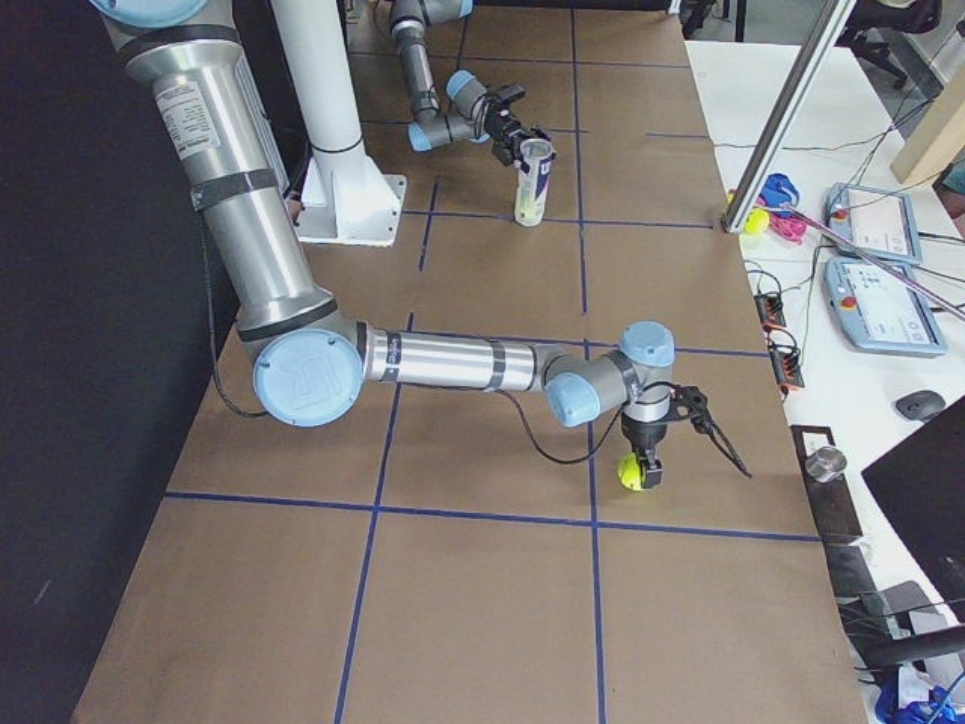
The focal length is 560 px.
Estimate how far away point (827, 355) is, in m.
1.352
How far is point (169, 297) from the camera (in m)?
1.157
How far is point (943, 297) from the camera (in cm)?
143.2
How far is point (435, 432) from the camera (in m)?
1.114
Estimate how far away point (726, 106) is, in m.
1.961
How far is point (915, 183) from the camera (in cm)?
170.2
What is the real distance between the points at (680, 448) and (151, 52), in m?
1.016
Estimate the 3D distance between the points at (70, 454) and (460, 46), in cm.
177.6
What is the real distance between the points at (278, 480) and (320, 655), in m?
0.320
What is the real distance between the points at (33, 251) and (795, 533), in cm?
129.7
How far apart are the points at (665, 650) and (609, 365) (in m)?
0.483
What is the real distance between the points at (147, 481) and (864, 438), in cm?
152.9
